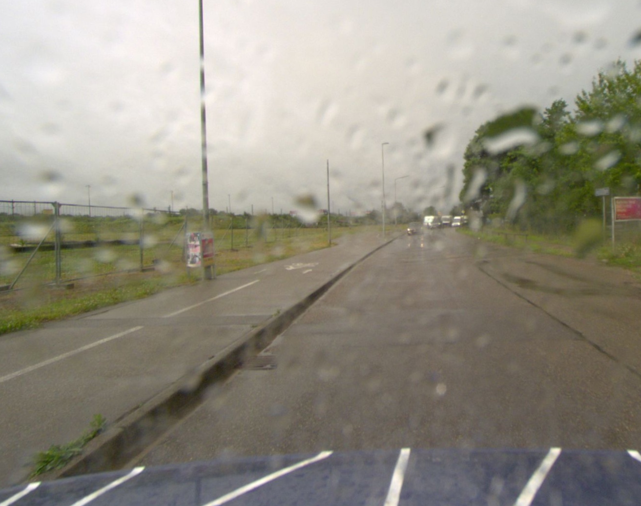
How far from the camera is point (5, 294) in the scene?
464 inches

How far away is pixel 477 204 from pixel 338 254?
1787 inches

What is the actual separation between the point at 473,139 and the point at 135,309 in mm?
54853

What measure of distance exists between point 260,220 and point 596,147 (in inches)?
862

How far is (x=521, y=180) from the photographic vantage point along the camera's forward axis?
36.8m

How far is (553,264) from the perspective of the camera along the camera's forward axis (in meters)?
13.5

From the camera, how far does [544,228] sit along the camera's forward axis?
30831mm

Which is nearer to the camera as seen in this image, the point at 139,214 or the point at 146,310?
the point at 146,310

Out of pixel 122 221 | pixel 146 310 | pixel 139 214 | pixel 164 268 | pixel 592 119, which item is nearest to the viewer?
pixel 146 310

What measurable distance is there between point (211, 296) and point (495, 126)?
161ft

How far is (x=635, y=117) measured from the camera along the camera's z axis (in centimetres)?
2035

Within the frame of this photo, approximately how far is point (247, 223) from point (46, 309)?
63.5 feet

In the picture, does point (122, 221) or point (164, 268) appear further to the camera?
point (164, 268)

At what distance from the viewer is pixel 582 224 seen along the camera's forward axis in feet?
78.6

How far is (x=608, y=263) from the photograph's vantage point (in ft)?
41.9

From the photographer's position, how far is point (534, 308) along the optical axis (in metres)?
7.44

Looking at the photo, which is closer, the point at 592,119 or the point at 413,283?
the point at 413,283

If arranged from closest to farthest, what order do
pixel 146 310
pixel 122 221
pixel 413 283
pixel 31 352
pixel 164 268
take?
pixel 31 352 → pixel 146 310 → pixel 413 283 → pixel 122 221 → pixel 164 268

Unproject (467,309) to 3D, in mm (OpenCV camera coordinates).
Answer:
(2687, 1021, 7686)

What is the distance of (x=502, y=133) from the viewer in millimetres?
48513

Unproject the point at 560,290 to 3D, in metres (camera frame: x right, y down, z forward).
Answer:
(5.34, 0.85, 9.08)

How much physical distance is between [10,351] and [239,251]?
18672 millimetres

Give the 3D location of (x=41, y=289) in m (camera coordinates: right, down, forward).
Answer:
(-6.70, 0.84, 12.77)
